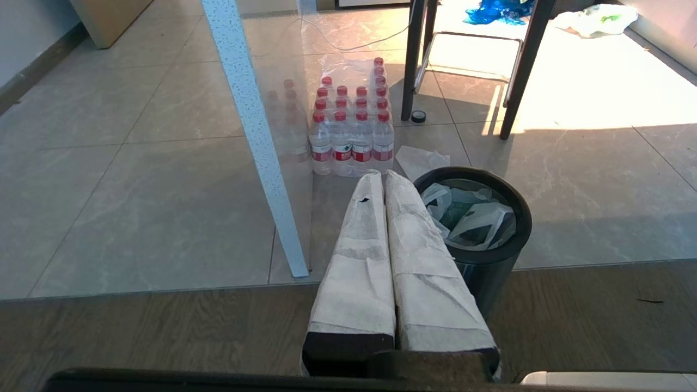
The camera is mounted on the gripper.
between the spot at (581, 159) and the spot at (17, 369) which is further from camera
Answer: the spot at (581, 159)
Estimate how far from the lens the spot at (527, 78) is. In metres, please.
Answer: 1.073 m
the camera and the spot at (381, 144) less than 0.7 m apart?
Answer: no
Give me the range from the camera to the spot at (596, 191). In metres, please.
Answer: 1.067 m
